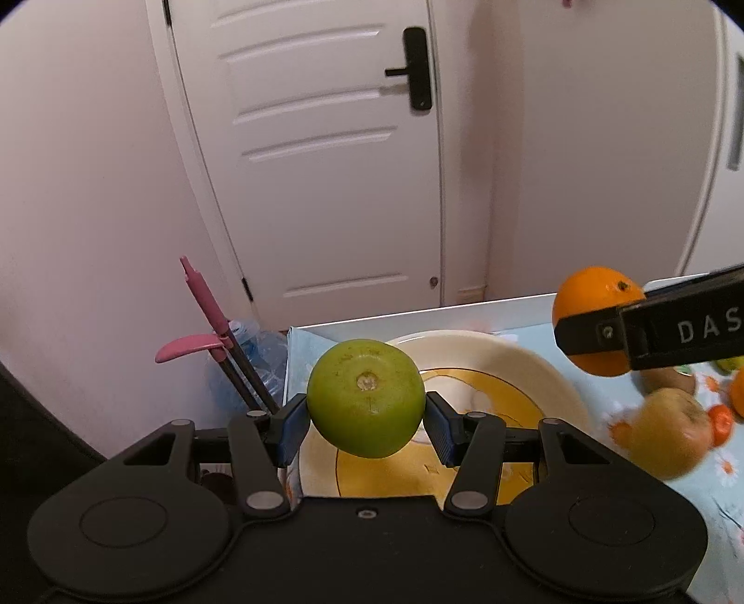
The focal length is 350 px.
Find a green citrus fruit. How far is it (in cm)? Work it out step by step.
Location: (365, 389)
Opposite edges: (310, 376), (421, 419)
Span in the image = sqrt((421 - 310)^2 + (419 - 376)^2) = 119 px
Actual span: about 4.7 cm
Depth = focal length * actual span / span in the image = 350 * 4.7 / 119 = 13.8 cm
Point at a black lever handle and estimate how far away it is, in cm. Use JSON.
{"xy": [414, 36], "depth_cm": 74.5}
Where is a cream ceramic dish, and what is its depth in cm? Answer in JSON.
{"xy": [481, 372], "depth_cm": 27.8}
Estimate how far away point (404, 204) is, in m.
1.144
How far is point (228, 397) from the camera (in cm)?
84.9
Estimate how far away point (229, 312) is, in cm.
126.4
